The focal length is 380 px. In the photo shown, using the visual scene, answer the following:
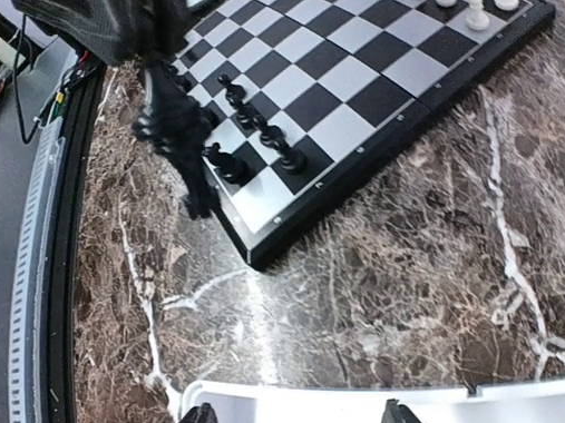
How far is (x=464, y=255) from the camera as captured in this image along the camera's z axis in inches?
7.23

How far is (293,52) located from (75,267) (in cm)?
26.8

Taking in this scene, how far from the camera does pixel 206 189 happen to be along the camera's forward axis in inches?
4.16

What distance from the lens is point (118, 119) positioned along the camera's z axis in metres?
0.38

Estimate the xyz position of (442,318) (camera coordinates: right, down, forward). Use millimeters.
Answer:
(81, 54, 176)

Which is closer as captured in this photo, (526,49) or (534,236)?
(534,236)

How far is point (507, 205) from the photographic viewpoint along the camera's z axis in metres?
0.18

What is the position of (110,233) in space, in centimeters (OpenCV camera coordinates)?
(-15.0, 1.8, 31.1)

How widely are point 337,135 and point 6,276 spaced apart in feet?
1.35

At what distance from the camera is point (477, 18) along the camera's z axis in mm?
212

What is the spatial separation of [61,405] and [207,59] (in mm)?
332

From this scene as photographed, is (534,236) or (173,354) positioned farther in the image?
(173,354)

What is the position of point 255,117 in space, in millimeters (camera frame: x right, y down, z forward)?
(-19, -65, 260)

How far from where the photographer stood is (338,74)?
0.25 metres

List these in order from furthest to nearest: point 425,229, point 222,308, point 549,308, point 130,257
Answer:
point 130,257 > point 222,308 > point 425,229 > point 549,308

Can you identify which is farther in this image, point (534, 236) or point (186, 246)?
point (186, 246)

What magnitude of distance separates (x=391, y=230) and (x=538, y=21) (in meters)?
0.18

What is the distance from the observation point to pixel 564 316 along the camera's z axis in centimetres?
14.8

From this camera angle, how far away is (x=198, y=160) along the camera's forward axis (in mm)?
100

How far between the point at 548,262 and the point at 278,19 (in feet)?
0.92

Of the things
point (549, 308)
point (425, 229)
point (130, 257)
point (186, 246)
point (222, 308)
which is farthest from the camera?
point (130, 257)

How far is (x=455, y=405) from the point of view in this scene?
15.1cm

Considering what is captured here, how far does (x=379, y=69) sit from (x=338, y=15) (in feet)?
0.25
